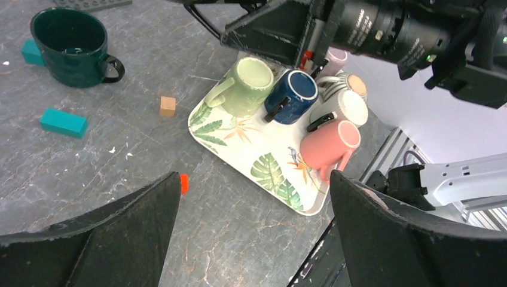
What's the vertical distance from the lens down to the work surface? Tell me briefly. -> The lens's height over the work surface is 42.3 centimetres.
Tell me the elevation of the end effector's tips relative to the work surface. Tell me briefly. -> To bring its tips level with the work surface, the hand must descend 29.3 centimetres.
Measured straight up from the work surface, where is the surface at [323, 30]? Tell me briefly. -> Measured up from the work surface, the surface at [323, 30] is at 30.4 centimetres.
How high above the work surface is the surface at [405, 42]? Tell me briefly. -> Relative to the work surface, the height of the surface at [405, 42] is 32.8 centimetres.
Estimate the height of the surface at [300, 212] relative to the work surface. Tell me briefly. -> The surface at [300, 212] is 1.8 centimetres above the work surface.
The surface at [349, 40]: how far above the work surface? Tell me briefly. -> Measured up from the work surface, the surface at [349, 40] is at 30.5 centimetres.
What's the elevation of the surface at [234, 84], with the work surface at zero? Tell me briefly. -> Measured up from the work surface, the surface at [234, 84] is at 7.8 centimetres.
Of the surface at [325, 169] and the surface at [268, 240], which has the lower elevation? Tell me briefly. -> Of the surface at [325, 169] and the surface at [268, 240], the surface at [268, 240] is lower.
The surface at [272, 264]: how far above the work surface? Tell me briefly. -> Relative to the work surface, the height of the surface at [272, 264] is 0.0 centimetres.
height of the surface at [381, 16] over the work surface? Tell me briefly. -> The surface at [381, 16] is 33.2 centimetres above the work surface.
